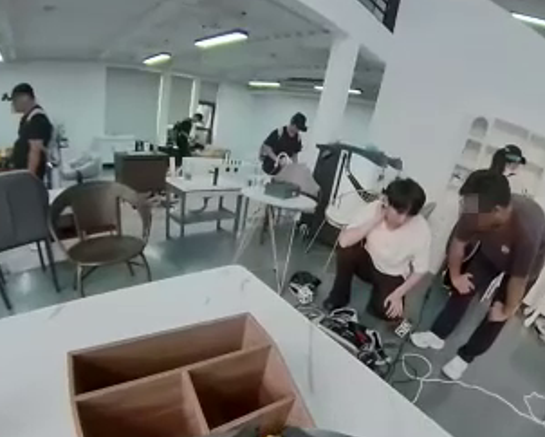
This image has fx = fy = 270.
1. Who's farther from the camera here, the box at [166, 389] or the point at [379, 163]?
The point at [379, 163]
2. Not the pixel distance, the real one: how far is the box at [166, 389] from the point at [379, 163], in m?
Approx. 2.92 m
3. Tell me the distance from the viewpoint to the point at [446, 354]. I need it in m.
Approx. 1.60 m
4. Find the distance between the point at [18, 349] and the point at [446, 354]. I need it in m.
Approx. 2.25 m
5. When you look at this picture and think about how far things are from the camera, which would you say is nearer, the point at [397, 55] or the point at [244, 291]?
The point at [244, 291]
